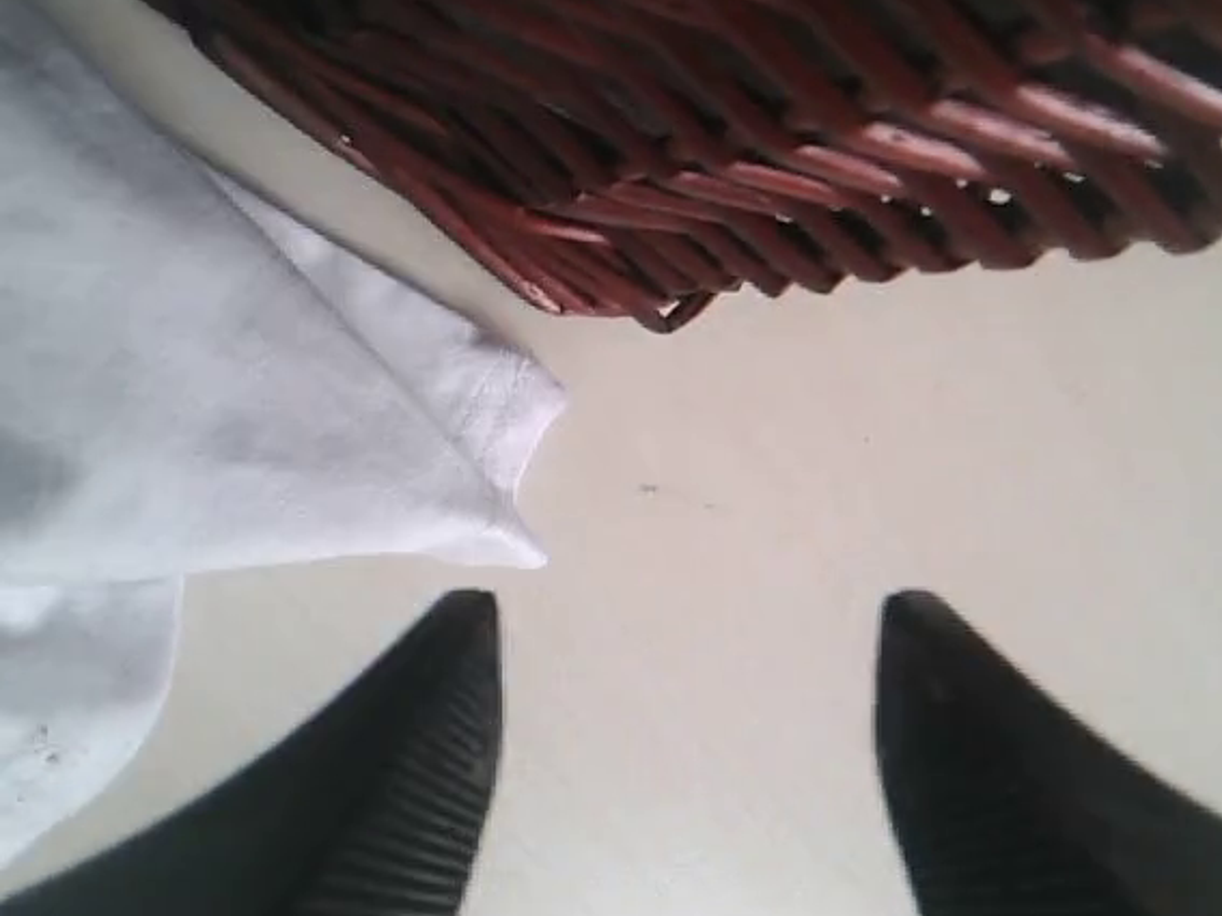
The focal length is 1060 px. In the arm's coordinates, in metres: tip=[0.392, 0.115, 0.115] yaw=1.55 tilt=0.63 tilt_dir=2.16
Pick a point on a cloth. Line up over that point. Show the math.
Cloth: at (231, 397)
Going straight down, the gripper lands at: (360, 503)
Error right in the image ≈ -0.026 m
Error up in the image ≈ 0.023 m
Image right, in the arm's axes = (cos(yaw), sin(yaw)) = (cos(1.55), sin(1.55)) = (0.021, 1.000)
Image up, in the arm's axes = (-sin(yaw), cos(yaw)) = (-1.000, 0.021)
Move = error right × image right + error up × image up = -0.026 × (0.021, 1.000) + 0.023 × (-1.000, 0.021) = (-0.024, -0.026) m
Target = tip + move = (0.392, 0.115) + (-0.024, -0.026) = (0.368, 0.089) m
Length of the move = √((-0.024)² + (-0.026)²) = 0.035 m
Lined up before moving (within 0.02 m)? 0.035 ≥ 0.02, so no
